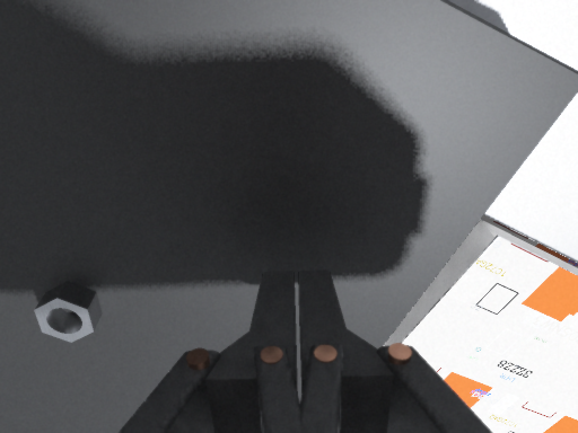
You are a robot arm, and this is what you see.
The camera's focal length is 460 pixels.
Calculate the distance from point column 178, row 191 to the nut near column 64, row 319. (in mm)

61 millimetres.

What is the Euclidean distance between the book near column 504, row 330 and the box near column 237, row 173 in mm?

140 millimetres.

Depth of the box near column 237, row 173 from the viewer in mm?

127 millimetres.

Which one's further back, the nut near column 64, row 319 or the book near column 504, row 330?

The book.

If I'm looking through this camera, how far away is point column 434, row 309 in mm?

189 millimetres.

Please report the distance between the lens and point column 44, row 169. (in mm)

125 millimetres.

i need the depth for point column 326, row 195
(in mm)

132 millimetres.

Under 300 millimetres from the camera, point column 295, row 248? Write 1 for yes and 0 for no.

1

